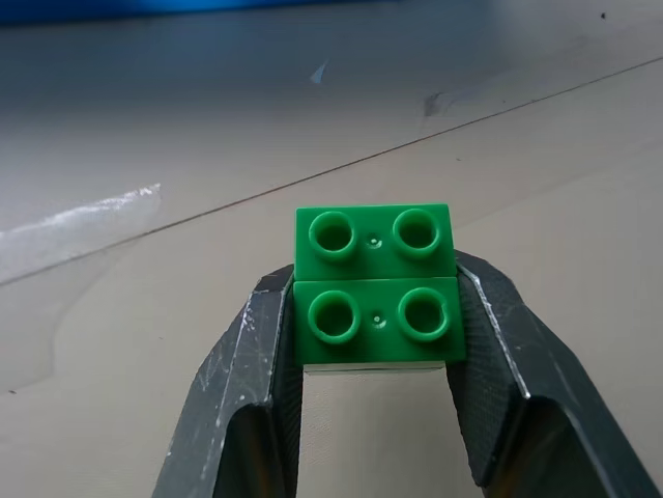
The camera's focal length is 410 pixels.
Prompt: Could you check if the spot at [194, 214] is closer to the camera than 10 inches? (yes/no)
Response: Yes.

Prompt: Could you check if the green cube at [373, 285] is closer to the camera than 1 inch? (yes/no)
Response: No.

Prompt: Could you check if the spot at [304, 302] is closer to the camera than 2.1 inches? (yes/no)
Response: No.

